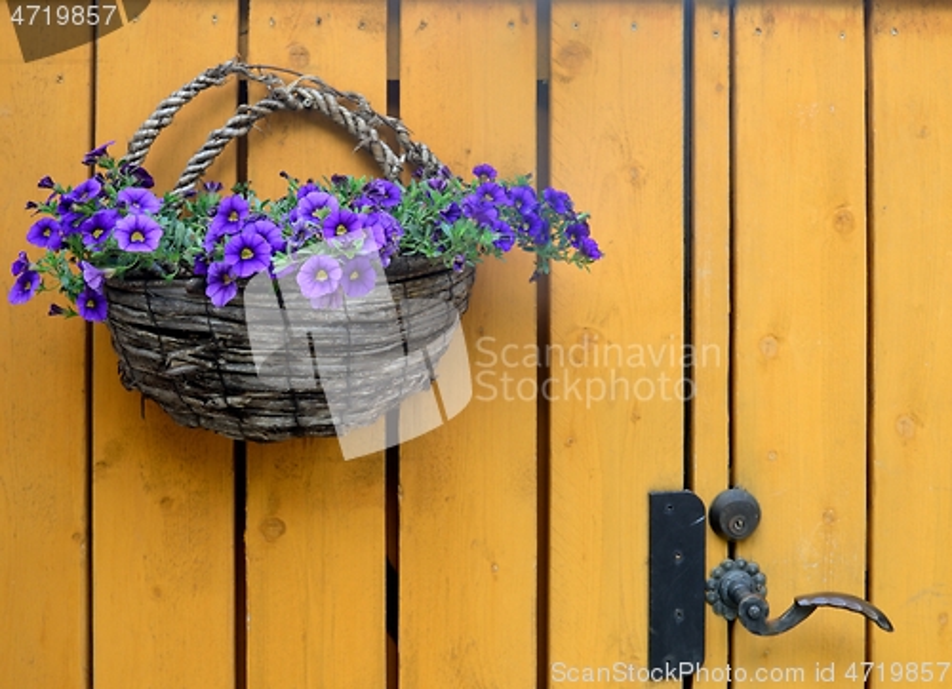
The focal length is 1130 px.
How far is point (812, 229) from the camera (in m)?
1.029
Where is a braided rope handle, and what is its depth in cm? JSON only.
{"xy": [282, 99], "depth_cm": 95.1}
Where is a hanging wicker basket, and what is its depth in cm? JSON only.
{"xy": [275, 330], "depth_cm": 82.6}
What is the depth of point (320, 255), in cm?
81.0
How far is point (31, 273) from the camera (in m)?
0.866
